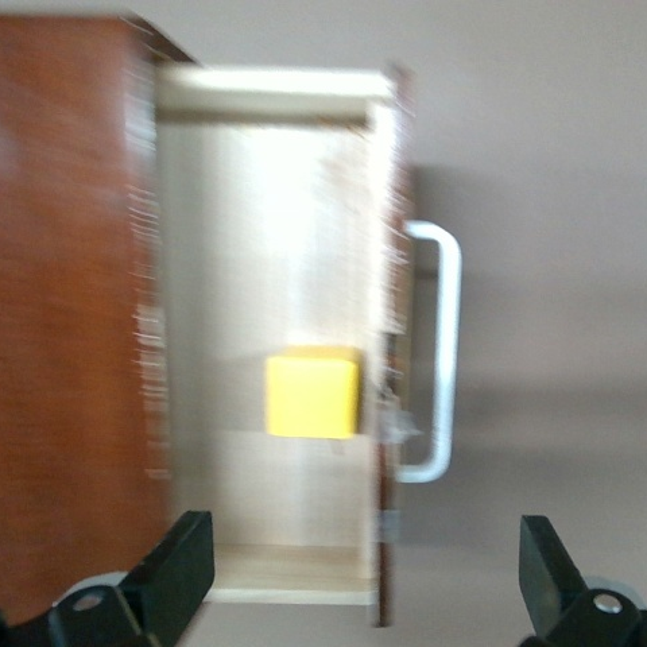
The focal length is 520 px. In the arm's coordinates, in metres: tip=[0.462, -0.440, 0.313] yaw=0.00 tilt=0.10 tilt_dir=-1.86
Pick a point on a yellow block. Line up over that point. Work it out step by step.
Yellow block: at (313, 380)
Spot straight below the gripper: (389, 390)
Gap right in the picture ≈ -0.046 m
Gap up in the picture ≈ 0.005 m
Picture right, in the arm's axes = (cos(yaw), sin(yaw)) = (cos(0.00), sin(0.00)) = (1.000, 0.000)
Picture up, in the arm's axes = (-sin(yaw), cos(yaw)) = (0.000, 1.000)
Move = gap right × picture right + gap up × picture up = -0.046 × (1.000, 0.000) + 0.005 × (0.000, 1.000) = (-0.046, 0.005) m
Target = tip + move = (0.462, -0.440) + (-0.046, 0.005) = (0.416, -0.435) m
Length of the move = √((-0.046)² + 0.005²) = 0.046 m
Lined up before moving (within 0.02 m)? 0.046 ≥ 0.02, so no
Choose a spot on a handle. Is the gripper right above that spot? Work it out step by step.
Handle: at (421, 229)
Spot straight below the gripper: (389, 390)
Gap right in the picture ≈ 0.021 m
Gap up in the picture ≈ 0.092 m
Picture right, in the arm's axes = (cos(yaw), sin(yaw)) = (cos(0.00), sin(0.00)) = (1.000, 0.000)
Picture up, in the arm's axes = (-sin(yaw), cos(yaw)) = (0.000, 1.000)
Move = gap right × picture right + gap up × picture up = 0.021 × (1.000, 0.000) + 0.092 × (0.000, 1.000) = (0.021, 0.092) m
Target = tip + move = (0.462, -0.440) + (0.021, 0.092) = (0.483, -0.348) m
Length of the move = √(0.021² + 0.092²) = 0.094 m
Lined up (within 0.02 m)? 0.094 ≥ 0.02, so no
